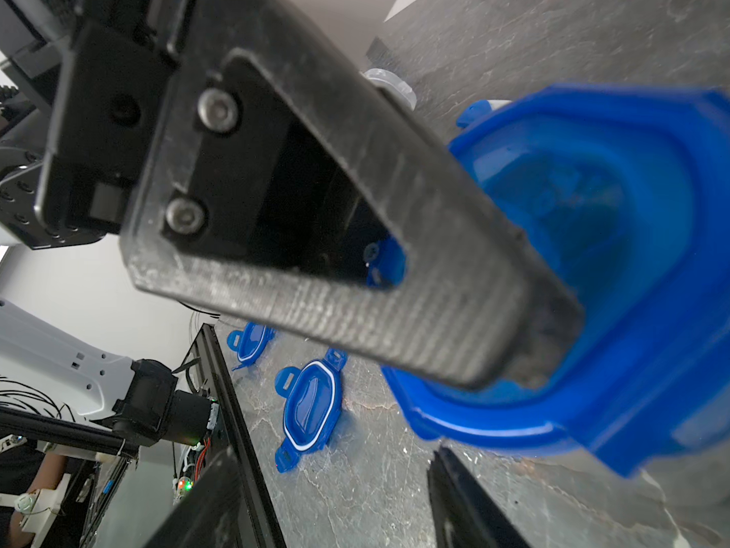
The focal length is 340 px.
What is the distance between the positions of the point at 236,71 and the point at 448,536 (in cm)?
10.6

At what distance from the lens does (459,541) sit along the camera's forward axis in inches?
3.07

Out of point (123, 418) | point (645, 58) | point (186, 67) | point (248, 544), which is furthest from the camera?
point (123, 418)

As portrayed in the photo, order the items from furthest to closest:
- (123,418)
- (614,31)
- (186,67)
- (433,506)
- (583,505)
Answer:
(123,418) → (614,31) → (583,505) → (433,506) → (186,67)

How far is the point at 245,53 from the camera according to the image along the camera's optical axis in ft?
0.194

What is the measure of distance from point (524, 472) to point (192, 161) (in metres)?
0.212

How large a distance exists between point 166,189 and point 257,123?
0.023 m

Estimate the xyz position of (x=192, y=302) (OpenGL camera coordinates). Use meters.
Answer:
(-0.035, -0.005, -0.067)

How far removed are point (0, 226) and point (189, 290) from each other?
0.641 feet

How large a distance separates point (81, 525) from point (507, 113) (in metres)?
1.557

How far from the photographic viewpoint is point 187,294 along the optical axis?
0.066 metres

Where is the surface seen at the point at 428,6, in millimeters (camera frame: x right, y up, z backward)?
(103, 418, -579)

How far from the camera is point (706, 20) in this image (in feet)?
0.758

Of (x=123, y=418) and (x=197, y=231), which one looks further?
(x=123, y=418)

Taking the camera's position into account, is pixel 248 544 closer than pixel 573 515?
No

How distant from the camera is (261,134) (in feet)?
0.229

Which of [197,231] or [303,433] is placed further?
[303,433]

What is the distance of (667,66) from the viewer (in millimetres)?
236

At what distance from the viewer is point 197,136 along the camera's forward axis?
64 mm

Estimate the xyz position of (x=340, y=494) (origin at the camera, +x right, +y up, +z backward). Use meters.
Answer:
(-0.021, -0.165, -0.274)

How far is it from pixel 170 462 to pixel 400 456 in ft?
1.639

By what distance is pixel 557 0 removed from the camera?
0.343m

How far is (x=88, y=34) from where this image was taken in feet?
0.201
